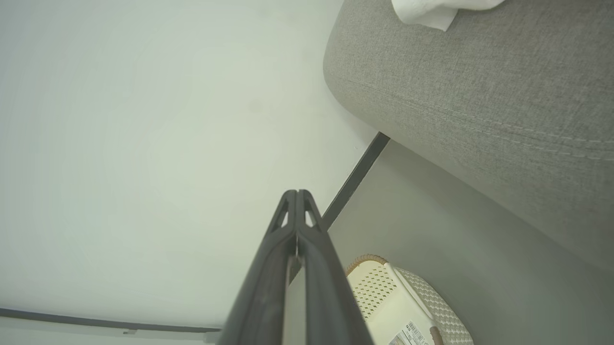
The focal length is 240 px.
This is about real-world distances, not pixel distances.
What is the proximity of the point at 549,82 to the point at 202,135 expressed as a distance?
0.572m

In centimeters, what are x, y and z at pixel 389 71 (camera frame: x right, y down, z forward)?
(8.6, -12.7, 24.7)

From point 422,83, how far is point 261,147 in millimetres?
450

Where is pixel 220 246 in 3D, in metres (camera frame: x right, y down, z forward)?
(-0.279, 0.177, 0.740)

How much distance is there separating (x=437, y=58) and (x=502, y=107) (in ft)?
0.236

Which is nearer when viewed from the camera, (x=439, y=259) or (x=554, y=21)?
(x=554, y=21)

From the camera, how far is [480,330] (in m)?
0.386

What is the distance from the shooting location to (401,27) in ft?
0.754

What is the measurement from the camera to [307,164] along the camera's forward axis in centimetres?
65.7

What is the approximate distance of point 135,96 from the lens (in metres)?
0.466

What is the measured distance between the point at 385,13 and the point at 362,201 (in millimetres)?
522

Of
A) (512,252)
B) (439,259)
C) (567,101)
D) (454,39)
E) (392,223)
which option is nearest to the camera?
(567,101)

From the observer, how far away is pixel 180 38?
0.434 metres

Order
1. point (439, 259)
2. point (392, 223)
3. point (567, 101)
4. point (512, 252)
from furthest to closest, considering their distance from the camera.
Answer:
point (392, 223) → point (439, 259) → point (512, 252) → point (567, 101)

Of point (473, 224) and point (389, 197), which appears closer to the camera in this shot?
point (473, 224)

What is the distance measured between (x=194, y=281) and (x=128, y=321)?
1.024 ft

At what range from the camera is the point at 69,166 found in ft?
1.647

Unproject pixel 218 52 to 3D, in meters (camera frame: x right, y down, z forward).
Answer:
(-0.180, -0.276, 0.462)

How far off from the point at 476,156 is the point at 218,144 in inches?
20.72

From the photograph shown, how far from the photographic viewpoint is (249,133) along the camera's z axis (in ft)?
1.867

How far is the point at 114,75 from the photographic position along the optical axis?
43.8 centimetres

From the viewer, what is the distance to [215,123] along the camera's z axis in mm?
537

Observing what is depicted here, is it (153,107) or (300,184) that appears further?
(300,184)
